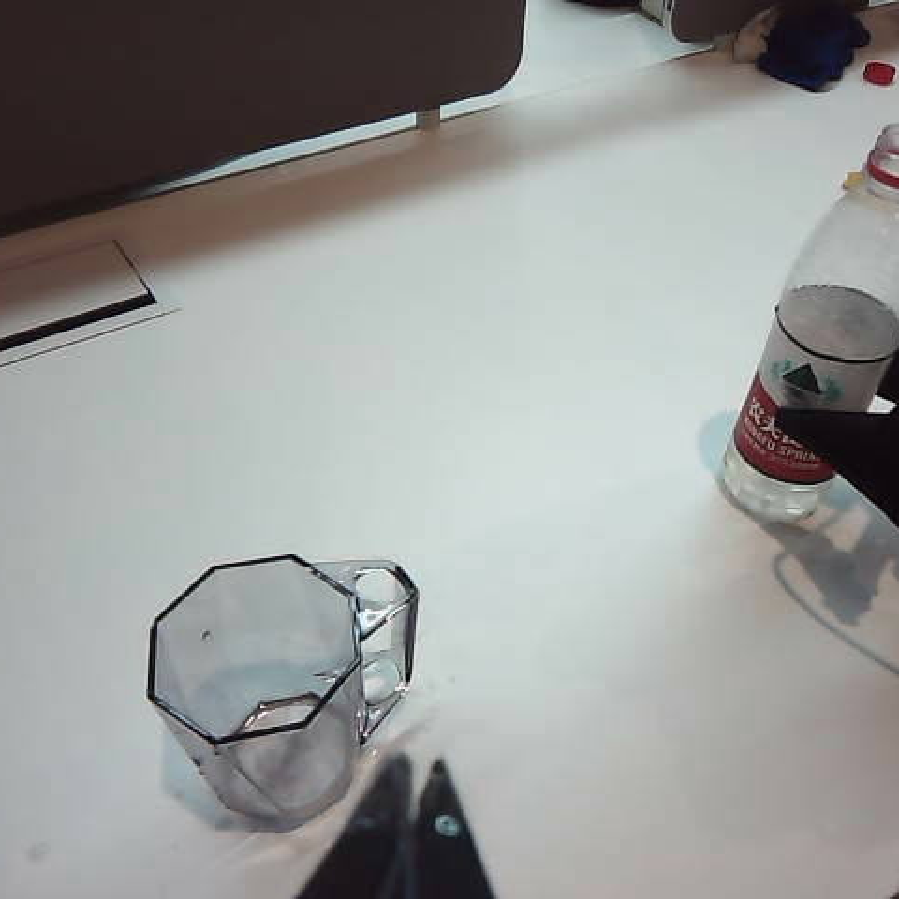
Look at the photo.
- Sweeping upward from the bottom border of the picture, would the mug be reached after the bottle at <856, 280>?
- no
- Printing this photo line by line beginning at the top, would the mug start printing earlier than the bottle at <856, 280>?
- no
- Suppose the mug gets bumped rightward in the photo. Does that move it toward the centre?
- yes
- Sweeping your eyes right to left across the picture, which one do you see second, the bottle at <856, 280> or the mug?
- the mug
